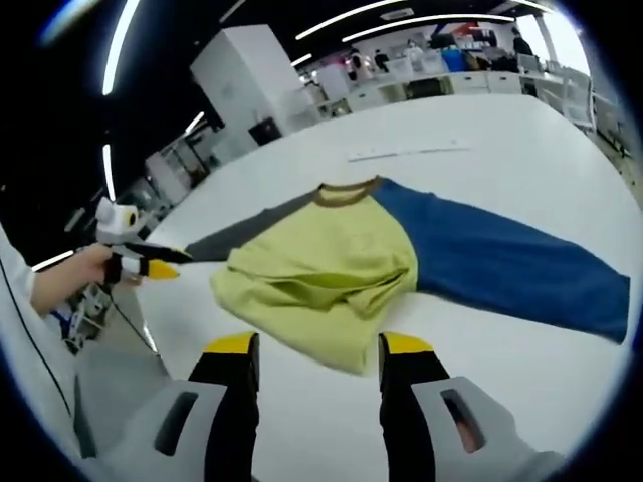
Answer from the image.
Of the spot at (152, 350) and the spot at (330, 304), the camera is closer to the spot at (330, 304).
Of the spot at (166, 232) and the spot at (405, 233), the camera is closer to the spot at (405, 233).
Of the spot at (232, 70) and the spot at (449, 281), the camera is closer to the spot at (449, 281).
The z-distance from the camera to the spot at (485, 139) is 31 centimeters.
The Euclidean distance from the spot at (232, 70) to the spot at (166, 232) measures 261 centimeters.
